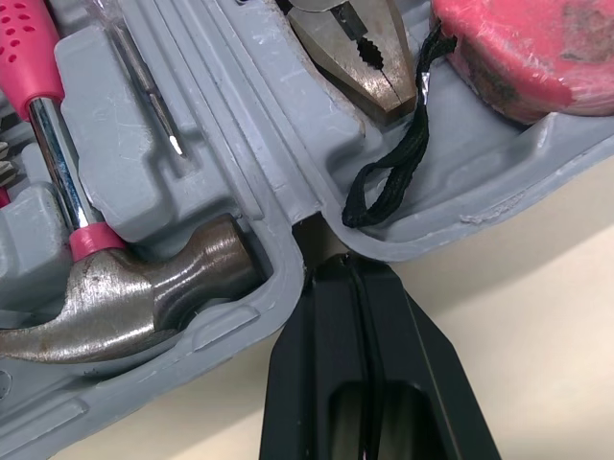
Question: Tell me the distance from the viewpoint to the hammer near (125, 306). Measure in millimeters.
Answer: Its depth is about 90 millimeters.

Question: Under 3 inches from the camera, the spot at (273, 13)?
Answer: no

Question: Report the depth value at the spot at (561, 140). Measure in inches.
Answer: 3.4 inches.

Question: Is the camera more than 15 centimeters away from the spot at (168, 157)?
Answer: no

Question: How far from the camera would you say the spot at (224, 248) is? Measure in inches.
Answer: Somewhere near 3.6 inches.

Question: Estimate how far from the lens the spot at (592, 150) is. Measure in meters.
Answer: I'd estimate 0.083 meters.

